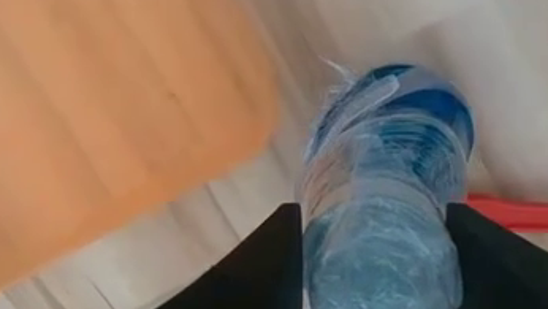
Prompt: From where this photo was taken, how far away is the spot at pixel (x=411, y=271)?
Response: Along the camera's viewing axis, the spot at pixel (x=411, y=271) is 8.9 centimeters out.

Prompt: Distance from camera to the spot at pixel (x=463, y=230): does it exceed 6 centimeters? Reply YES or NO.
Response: YES

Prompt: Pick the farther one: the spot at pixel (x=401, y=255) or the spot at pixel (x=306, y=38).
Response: Of the pair the spot at pixel (x=401, y=255) and the spot at pixel (x=306, y=38), the one farther out is the spot at pixel (x=306, y=38).

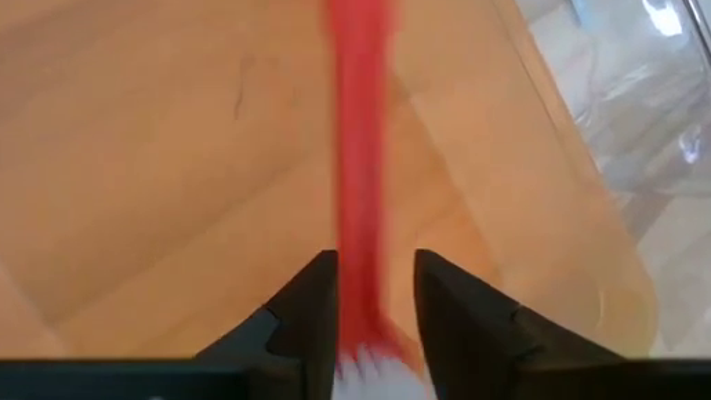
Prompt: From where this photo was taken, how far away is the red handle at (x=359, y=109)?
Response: Along the camera's viewing axis, the red handle at (x=359, y=109) is 19.1 centimeters out.

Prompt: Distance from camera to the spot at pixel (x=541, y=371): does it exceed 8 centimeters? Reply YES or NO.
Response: NO

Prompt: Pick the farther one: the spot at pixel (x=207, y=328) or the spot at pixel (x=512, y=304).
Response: Of the pair the spot at pixel (x=207, y=328) and the spot at pixel (x=512, y=304), the one farther out is the spot at pixel (x=207, y=328).

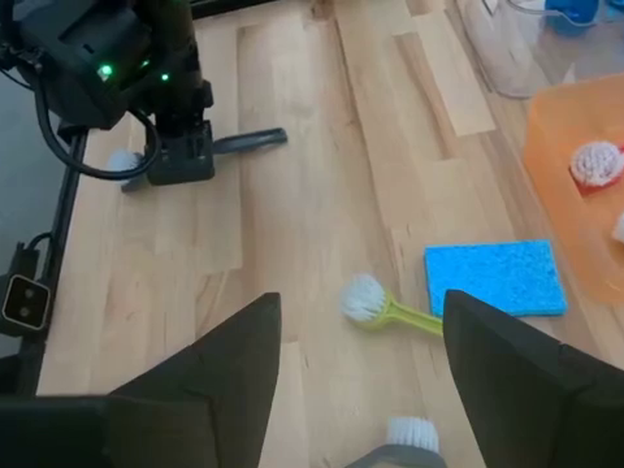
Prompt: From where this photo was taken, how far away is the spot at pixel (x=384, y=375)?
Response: Along the camera's viewing axis, the spot at pixel (x=384, y=375) is 33.3 centimeters out.

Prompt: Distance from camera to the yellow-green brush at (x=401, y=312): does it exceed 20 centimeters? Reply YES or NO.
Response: YES

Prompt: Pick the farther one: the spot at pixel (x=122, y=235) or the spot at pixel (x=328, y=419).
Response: Of the pair the spot at pixel (x=122, y=235) and the spot at pixel (x=328, y=419), the one farther out is the spot at pixel (x=122, y=235).

